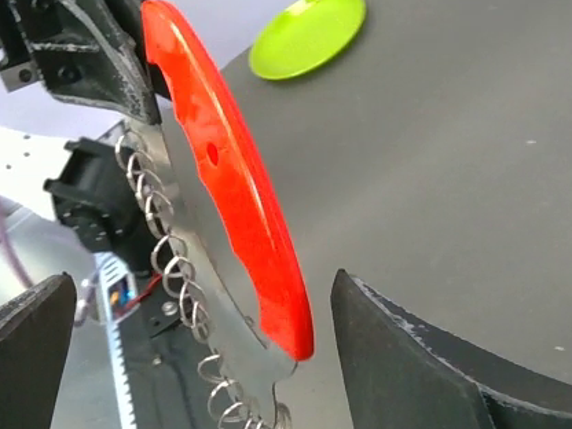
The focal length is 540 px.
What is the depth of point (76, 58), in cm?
22.3
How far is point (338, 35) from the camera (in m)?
0.628
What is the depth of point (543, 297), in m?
0.348
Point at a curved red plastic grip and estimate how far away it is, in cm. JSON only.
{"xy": [231, 167], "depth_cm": 13.7}
